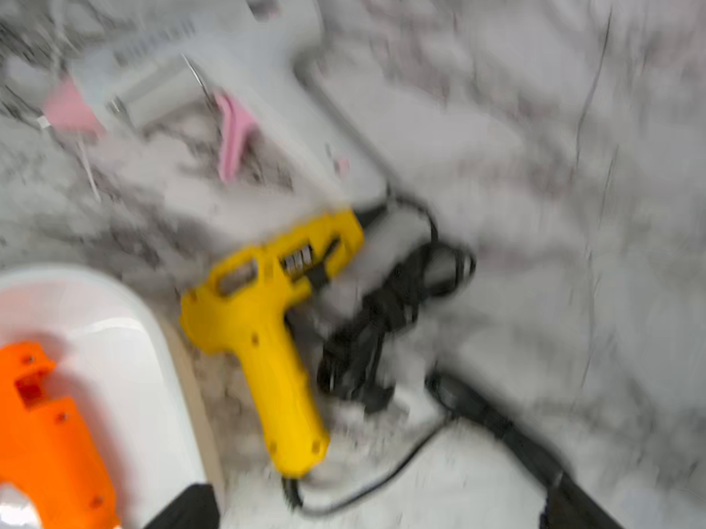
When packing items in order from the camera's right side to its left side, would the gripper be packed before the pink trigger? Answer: yes
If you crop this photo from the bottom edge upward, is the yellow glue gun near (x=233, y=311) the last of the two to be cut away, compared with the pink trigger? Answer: no
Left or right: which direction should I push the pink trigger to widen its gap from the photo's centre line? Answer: left
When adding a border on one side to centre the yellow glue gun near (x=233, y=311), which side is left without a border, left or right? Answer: right
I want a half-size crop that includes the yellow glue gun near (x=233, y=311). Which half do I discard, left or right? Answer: right
